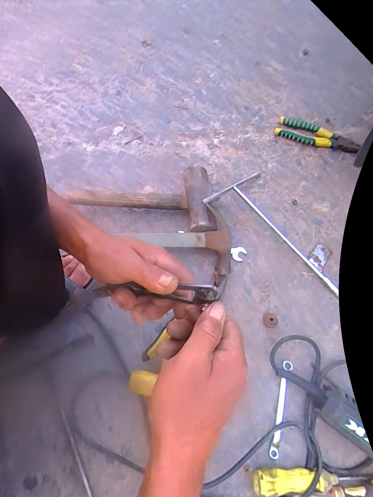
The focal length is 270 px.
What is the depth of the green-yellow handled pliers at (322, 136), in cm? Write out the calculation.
Edge pixels: (278, 124), (360, 148)
Actual size parallel to the image plane: about 19.4 cm
Size in pixels = sqrt((360 - 278)^2 + (148 - 124)^2) = 85 px
Distance = focal length * actual size / size in pixels = 270 * 19.4 / 85 = 61.6 cm
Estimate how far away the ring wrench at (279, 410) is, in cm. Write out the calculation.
Edge pixels: (288, 360), (273, 460)
Actual size parallel to the image plane: about 15.8 cm
Size in pixels = sqrt((288 - 273)^2 + (460 - 360)^2) = 101 px
Distance = focal length * actual size / size in pixels = 270 * 15.8 / 101 = 42.2 cm
